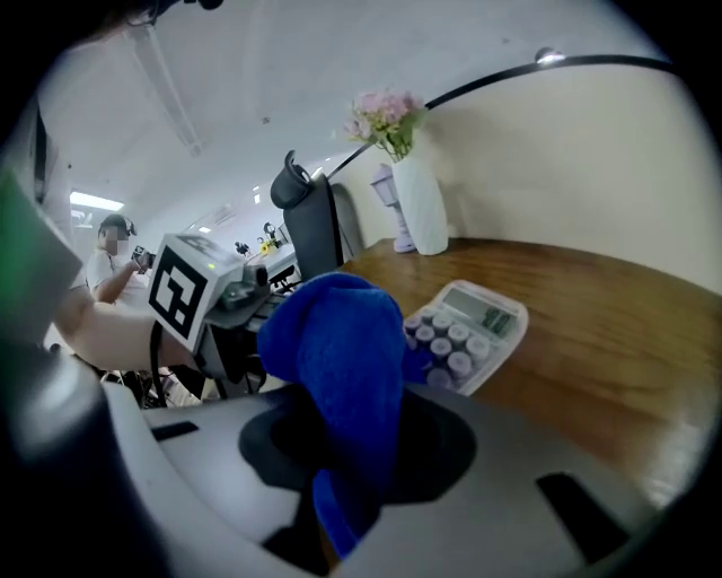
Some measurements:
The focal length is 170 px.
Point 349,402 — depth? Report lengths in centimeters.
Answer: 6.5 centimeters
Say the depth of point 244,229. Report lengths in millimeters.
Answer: 4157 millimeters
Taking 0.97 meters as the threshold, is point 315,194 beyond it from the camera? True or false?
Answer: False
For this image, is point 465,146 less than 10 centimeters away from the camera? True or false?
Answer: False
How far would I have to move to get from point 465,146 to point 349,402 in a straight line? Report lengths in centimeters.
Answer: 37.1 centimeters
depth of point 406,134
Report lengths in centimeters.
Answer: 20.1 centimeters
